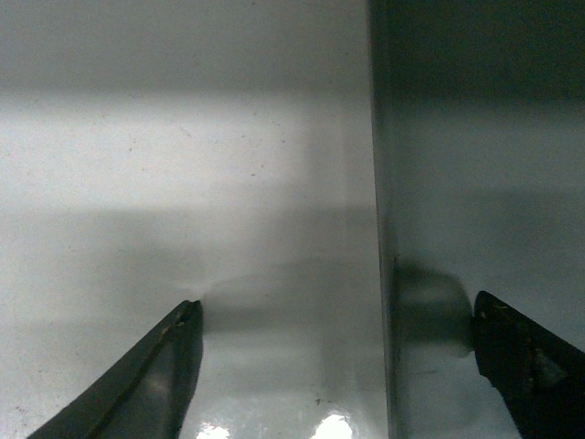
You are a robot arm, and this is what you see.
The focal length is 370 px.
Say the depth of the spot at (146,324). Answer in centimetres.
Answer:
10.1cm
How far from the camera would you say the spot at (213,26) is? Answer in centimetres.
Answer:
10.6cm
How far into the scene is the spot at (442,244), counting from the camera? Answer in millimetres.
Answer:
104mm
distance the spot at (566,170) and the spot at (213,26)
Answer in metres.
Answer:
0.112m
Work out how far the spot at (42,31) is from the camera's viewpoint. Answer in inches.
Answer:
4.2in
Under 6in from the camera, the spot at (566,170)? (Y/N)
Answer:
Y
